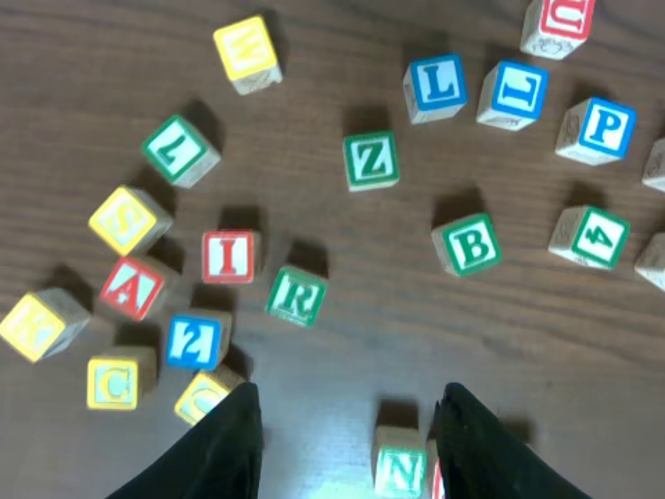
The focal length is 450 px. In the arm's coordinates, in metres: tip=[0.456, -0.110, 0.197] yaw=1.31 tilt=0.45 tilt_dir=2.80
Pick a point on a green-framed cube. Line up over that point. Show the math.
Green-framed cube: at (180, 153)
Where the gripper would land: (330, 299)
Offset right in the image ≈ -0.089 m
Offset up in the image ≈ 0.088 m
Image right, in the arm's axes = (cos(yaw), sin(yaw)) = (cos(1.31), sin(1.31)) = (0.258, 0.966)
Image up, in the arm's axes = (-sin(yaw), cos(yaw)) = (-0.966, 0.258)
Move = offset right × image right + offset up × image up = -0.089 × (0.258, 0.966) + 0.088 × (-0.966, 0.258) = (-0.108, -0.063) m
Target = tip + move = (0.456, -0.110) + (-0.108, -0.063) = (0.348, -0.173) m
Length of the move = √((-0.108)² + (-0.063)²) = 0.125 m
Lined up already (within 0.02 m)? 0.125 ≥ 0.02, so no
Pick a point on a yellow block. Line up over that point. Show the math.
Yellow block: at (241, 39)
Where the gripper would land: (330, 299)
Offset right in the image ≈ -0.054 m
Offset up in the image ≈ 0.154 m
Image right, in the arm's axes = (cos(yaw), sin(yaw)) = (cos(1.31), sin(1.31)) = (0.258, 0.966)
Image up, in the arm's axes = (-sin(yaw), cos(yaw)) = (-0.966, 0.258)
Move = offset right × image right + offset up × image up = -0.054 × (0.258, 0.966) + 0.154 × (-0.966, 0.258) = (-0.163, -0.012) m
Target = tip + move = (0.456, -0.110) + (-0.163, -0.012) = (0.293, -0.122) m
Length of the move = √((-0.163)² + (-0.012)²) = 0.163 m
Lined up already (within 0.02 m)? 0.163 ≥ 0.02, so no
